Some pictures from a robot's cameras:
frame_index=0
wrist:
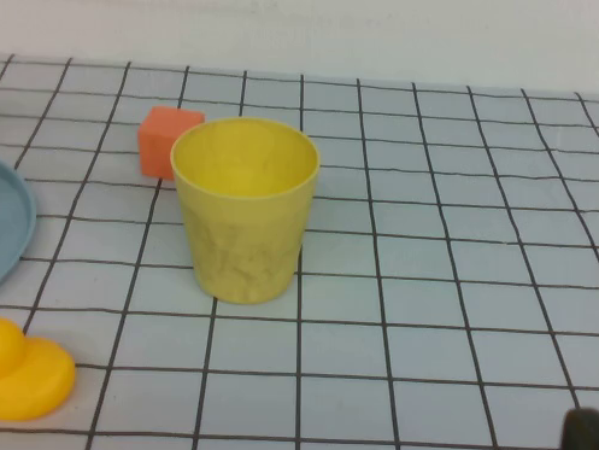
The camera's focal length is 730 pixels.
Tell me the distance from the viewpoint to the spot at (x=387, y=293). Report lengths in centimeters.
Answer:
~42.3 cm
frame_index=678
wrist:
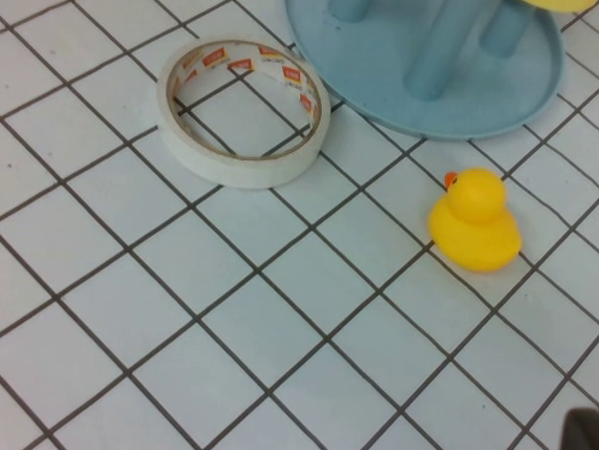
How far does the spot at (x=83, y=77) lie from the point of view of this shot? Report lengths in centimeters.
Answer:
~39.2 cm
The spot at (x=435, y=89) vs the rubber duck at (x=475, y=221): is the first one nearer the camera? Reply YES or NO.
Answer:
NO
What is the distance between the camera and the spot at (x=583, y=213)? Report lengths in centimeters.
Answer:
~41.5 cm
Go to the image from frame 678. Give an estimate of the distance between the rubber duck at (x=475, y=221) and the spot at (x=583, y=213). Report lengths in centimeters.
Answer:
~9.1 cm
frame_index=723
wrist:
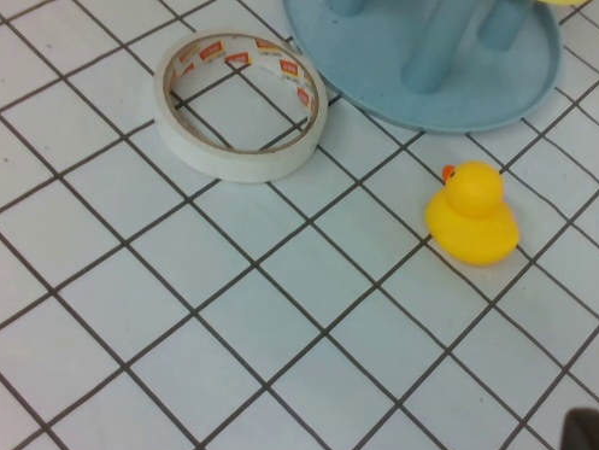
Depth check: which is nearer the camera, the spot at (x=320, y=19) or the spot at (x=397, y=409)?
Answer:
the spot at (x=397, y=409)
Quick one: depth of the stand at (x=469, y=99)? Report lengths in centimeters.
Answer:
~43.6 cm
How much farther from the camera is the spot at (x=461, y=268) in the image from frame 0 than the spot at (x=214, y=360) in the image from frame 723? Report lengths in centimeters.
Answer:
12.2 cm
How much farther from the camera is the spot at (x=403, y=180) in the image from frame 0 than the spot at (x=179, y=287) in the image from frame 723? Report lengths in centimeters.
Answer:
17.6 cm
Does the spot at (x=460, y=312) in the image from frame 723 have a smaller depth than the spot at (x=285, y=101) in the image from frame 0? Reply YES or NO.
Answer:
YES
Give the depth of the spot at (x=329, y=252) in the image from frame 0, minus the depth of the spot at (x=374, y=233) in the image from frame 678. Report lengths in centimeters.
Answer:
6.9 cm
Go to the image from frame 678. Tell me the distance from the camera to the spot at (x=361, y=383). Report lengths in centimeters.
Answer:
~33.3 cm
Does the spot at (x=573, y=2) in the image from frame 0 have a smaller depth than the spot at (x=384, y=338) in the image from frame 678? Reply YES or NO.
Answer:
NO
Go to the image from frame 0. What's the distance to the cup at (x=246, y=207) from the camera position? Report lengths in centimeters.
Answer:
~35.3 cm
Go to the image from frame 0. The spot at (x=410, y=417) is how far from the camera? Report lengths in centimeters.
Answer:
~35.6 cm
